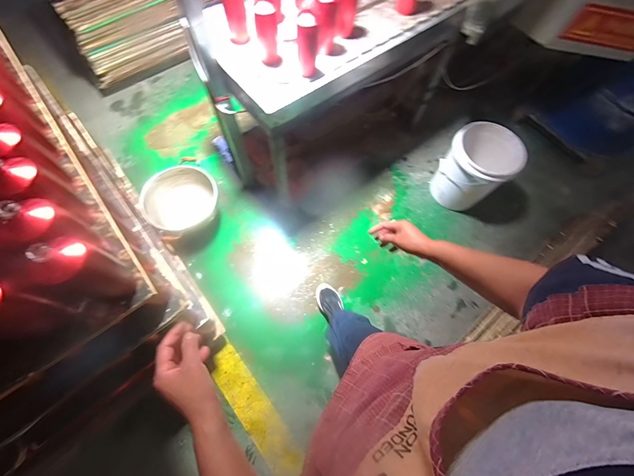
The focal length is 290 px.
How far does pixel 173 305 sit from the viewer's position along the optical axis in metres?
0.818

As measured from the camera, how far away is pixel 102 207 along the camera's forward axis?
0.680 meters

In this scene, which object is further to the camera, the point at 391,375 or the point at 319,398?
the point at 319,398

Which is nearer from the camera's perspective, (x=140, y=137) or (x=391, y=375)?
(x=391, y=375)

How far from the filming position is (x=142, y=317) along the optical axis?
2.572ft

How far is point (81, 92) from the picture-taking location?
1820 millimetres

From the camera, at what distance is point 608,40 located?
4.334 feet

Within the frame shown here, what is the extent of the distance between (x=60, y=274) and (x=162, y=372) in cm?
22.7

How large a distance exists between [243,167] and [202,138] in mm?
459

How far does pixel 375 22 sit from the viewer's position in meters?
1.116

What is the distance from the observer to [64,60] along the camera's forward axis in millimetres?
1862

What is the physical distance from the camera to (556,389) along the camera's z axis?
0.189 m

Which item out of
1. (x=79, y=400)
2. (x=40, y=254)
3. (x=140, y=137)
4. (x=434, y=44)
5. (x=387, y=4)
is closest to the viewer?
(x=40, y=254)

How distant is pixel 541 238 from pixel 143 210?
1975 mm

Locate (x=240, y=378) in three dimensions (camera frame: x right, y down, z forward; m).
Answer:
(-0.328, 0.601, 1.240)

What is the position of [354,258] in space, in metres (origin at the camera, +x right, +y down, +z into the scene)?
(0.187, 0.105, 1.455)

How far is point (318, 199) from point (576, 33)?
1373 mm

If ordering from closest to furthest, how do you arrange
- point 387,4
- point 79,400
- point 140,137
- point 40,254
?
point 40,254 < point 79,400 < point 387,4 < point 140,137

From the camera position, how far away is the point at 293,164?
1524 millimetres

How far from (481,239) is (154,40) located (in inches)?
82.62

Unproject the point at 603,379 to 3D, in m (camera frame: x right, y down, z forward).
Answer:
(0.186, 0.092, 0.188)

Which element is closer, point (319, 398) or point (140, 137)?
point (319, 398)

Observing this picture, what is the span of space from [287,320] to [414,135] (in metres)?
1.332
